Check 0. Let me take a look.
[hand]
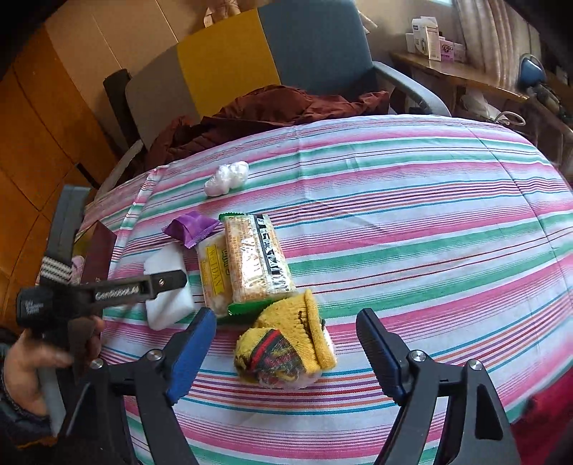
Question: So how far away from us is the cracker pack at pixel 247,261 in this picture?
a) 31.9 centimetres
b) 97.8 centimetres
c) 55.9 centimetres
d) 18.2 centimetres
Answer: d)

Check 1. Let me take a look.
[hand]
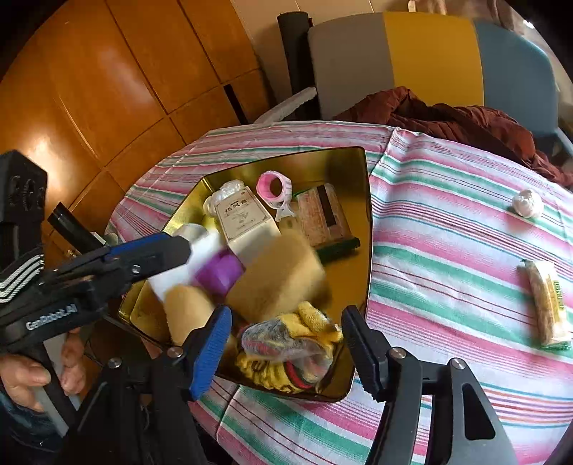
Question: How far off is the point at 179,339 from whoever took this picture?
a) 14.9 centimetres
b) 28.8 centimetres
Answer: a)

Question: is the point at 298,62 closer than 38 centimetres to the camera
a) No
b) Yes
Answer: a)

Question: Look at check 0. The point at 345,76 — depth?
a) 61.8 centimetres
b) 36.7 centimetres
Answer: a)

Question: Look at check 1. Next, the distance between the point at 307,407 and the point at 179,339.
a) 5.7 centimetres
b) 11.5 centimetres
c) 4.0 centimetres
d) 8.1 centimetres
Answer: b)

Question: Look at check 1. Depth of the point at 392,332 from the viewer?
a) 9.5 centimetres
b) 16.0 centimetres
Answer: b)

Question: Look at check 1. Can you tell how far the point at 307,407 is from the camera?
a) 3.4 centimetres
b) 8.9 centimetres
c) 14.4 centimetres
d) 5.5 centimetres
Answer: c)

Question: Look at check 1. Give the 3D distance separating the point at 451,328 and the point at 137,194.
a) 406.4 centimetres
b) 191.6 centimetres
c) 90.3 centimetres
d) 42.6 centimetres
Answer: c)

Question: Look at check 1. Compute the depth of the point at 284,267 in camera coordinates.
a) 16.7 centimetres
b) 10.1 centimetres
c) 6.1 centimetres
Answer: a)

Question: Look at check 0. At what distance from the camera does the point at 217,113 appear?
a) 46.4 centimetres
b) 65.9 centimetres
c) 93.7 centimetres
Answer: a)

